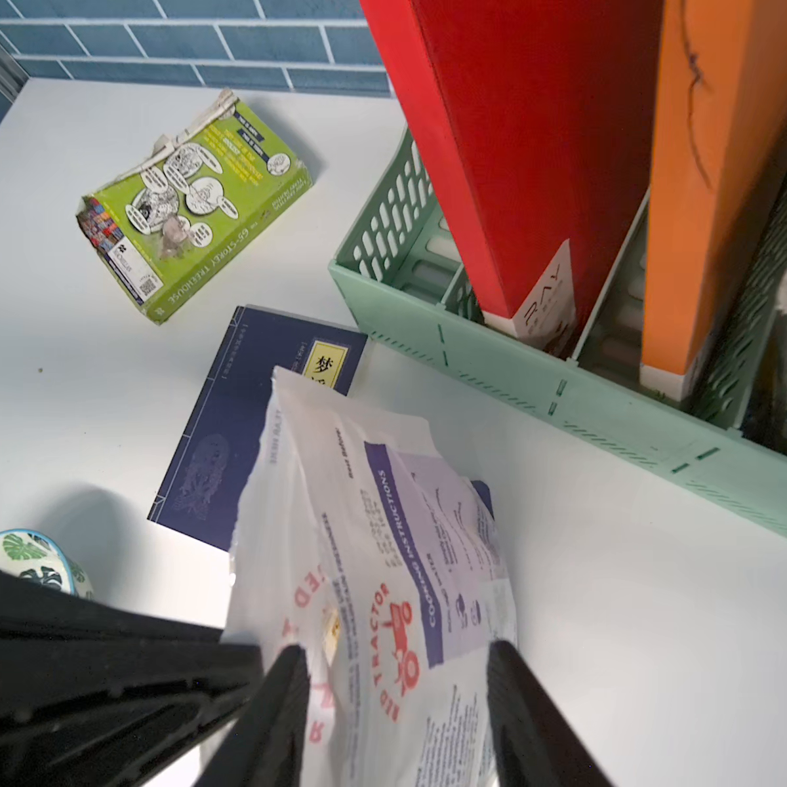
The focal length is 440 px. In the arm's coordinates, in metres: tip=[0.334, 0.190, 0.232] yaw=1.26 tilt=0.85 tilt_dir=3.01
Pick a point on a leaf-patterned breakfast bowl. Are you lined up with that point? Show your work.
Leaf-patterned breakfast bowl: at (23, 553)
Where the gripper would land, going straight down: (415, 641)
Error right in the picture ≈ -0.313 m
Error up in the picture ≈ 0.036 m
Picture right, in the arm's axes = (cos(yaw), sin(yaw)) = (cos(1.26), sin(1.26)) = (0.306, 0.952)
Picture up, in the arm's axes = (-sin(yaw), cos(yaw)) = (-0.952, 0.306)
Move = error right × picture right + error up × picture up = -0.313 × (0.306, 0.952) + 0.036 × (-0.952, 0.306) = (-0.130, -0.287) m
Target = tip + move = (0.334, 0.190) + (-0.130, -0.287) = (0.204, -0.097) m
Length of the move = √((-0.130)² + (-0.287)²) = 0.315 m
Lined up (within 0.02 m)? 0.315 ≥ 0.02, so no
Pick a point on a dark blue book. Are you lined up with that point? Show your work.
Dark blue book: at (268, 340)
Where the gripper would land, going straight down: (415, 641)
Error right in the picture ≈ -0.150 m
Error up in the picture ≈ 0.204 m
Picture right, in the arm's axes = (cos(yaw), sin(yaw)) = (cos(1.26), sin(1.26)) = (0.306, 0.952)
Picture up, in the arm's axes = (-sin(yaw), cos(yaw)) = (-0.952, 0.306)
Move = error right × picture right + error up × picture up = -0.150 × (0.306, 0.952) + 0.204 × (-0.952, 0.306) = (-0.240, -0.080) m
Target = tip + move = (0.334, 0.190) + (-0.240, -0.080) = (0.094, 0.110) m
Length of the move = √((-0.240)² + (-0.080)²) = 0.253 m
Lined up (within 0.02 m)? 0.253 ≥ 0.02, so no
